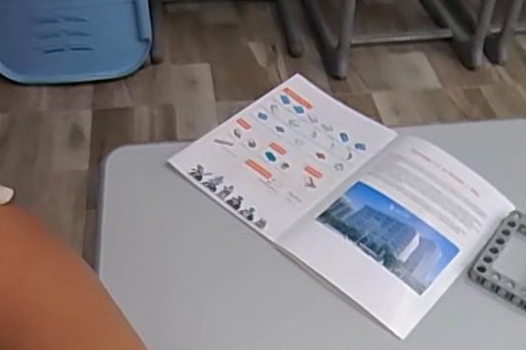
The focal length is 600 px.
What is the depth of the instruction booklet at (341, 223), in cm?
45.0
